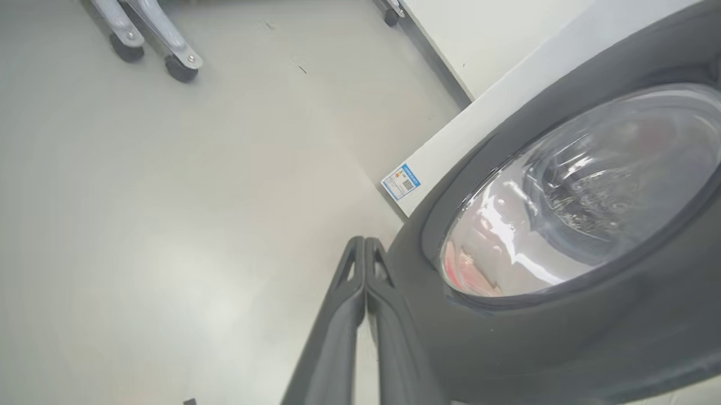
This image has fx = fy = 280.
Question: Quick one: depth of point (160,286)? Tell me briefly.
Answer: About 0.428 meters.

Question: Report the depth value at point (118,277). Tell me briefly.
Answer: 0.405 meters.

Question: So how far away from us is point (148,21) in this picture? Tell me briefly.
Answer: Its depth is about 0.519 meters.

Question: What distance separates point (125,279) from the camera? Tell me briefly.
Answer: I'd estimate 0.410 meters.

Question: Are the camera and point (120,284) separated by more than 0.7 meters?
Answer: Nope.

Question: Say the depth of point (114,282). Tell me briefly.
Answer: About 0.400 meters from the camera.

Question: Depth of point (109,295) from the viewer? Tell me briefly.
Answer: That's 0.391 meters.

